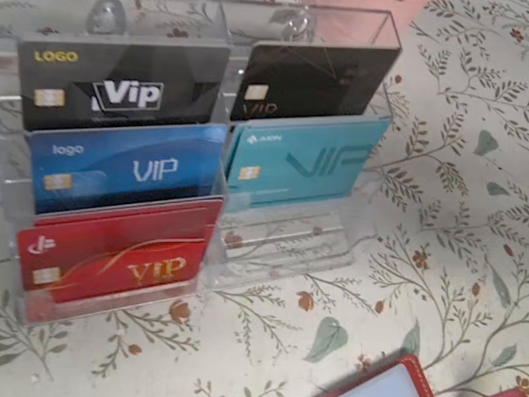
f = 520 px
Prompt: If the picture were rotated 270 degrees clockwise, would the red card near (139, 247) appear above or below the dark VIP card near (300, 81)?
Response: Below.

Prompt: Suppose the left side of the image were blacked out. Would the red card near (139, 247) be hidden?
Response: Yes.

